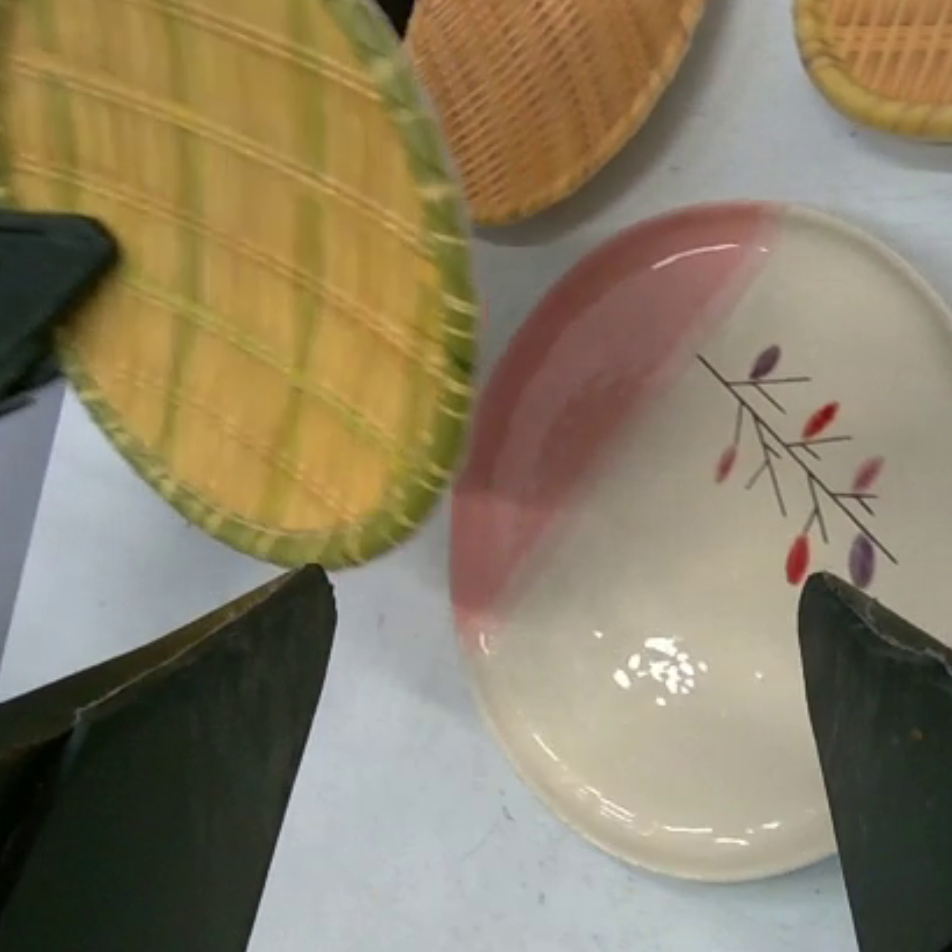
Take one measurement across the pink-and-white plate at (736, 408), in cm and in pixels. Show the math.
Physical size ≈ 20.5 cm
Edges: (522, 771), (929, 289)
Size in the image = √((929 - 522)² + (771 - 289)²) = 631 px
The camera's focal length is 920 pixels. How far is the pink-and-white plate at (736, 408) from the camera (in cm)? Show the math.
Depth = focal length · physical size / size in the image = 920 · 20.5 / 631 = 29.9 cm
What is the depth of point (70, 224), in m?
0.26
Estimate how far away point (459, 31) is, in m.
0.40
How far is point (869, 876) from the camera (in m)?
0.11
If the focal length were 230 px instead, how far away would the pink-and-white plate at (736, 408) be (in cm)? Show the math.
Depth = focal length · physical size / size in the image = 230 · 20.5 / 631 = 7.5 cm
